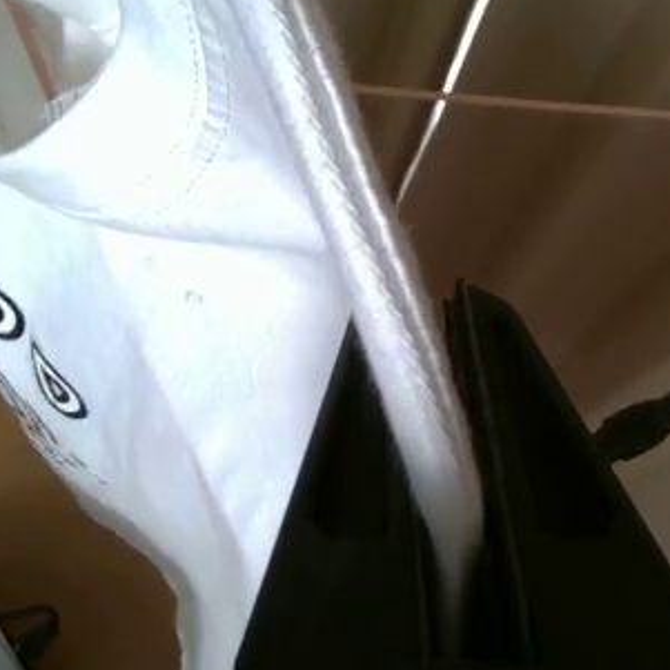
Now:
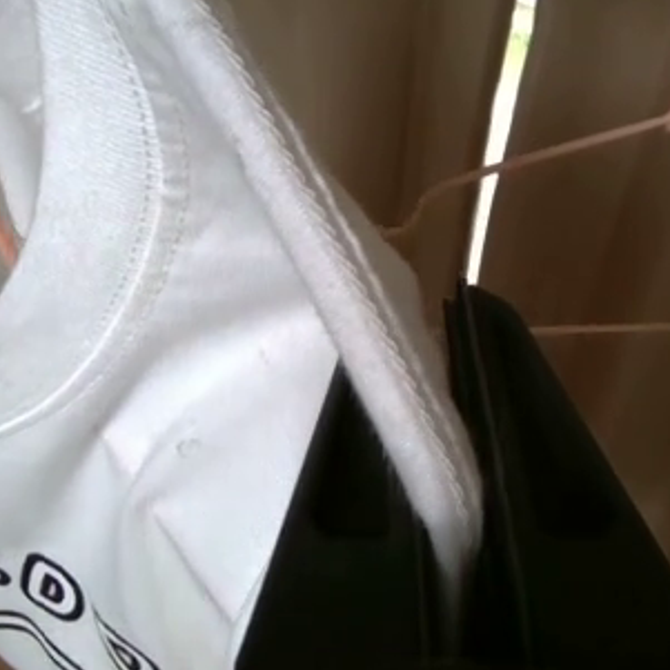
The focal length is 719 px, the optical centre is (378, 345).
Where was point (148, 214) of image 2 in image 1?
moved
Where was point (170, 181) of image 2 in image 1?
moved
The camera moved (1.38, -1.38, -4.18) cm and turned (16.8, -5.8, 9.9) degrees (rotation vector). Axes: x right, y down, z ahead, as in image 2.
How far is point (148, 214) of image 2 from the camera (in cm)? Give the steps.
Same point in image 1: it moved, so can't triangulate
Estimated depth: about 14.3 cm
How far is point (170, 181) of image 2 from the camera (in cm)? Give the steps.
Same point in image 1: it moved, so can't triangulate
Estimated depth: about 13.8 cm
